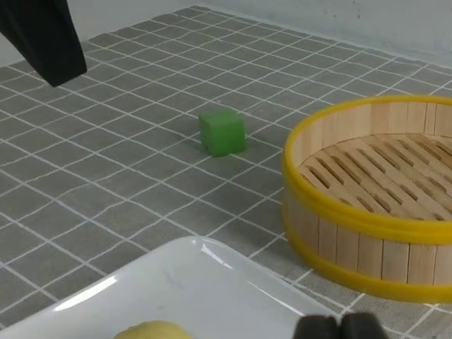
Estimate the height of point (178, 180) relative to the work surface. It's 0.0 centimetres up.
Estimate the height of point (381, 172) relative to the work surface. Its height is 3.1 centimetres.
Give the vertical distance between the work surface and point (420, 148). Its height is 3.1 centimetres.
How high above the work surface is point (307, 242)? It's 2.3 centimetres up.
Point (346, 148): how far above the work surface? Its height is 3.5 centimetres.
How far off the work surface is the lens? The camera is at 33.0 centimetres.
